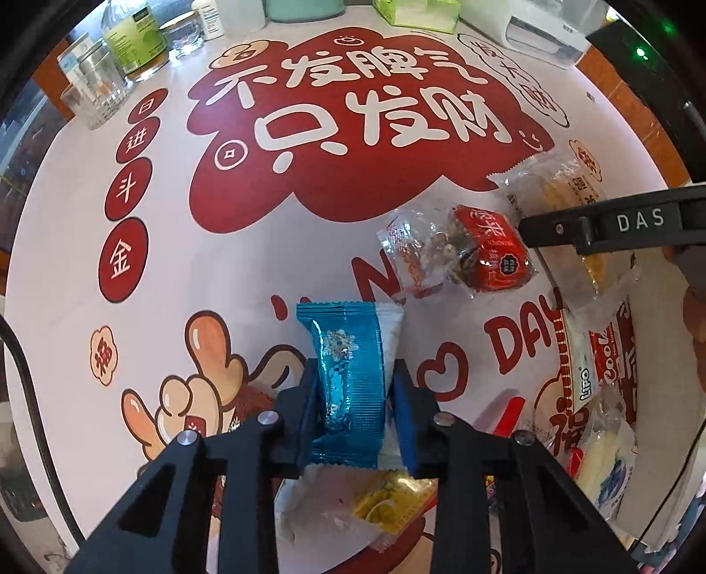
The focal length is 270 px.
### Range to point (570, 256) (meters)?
0.116 m.

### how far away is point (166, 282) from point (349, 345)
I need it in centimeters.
Best guess: 11.5 cm.

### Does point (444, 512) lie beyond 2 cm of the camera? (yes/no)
Yes

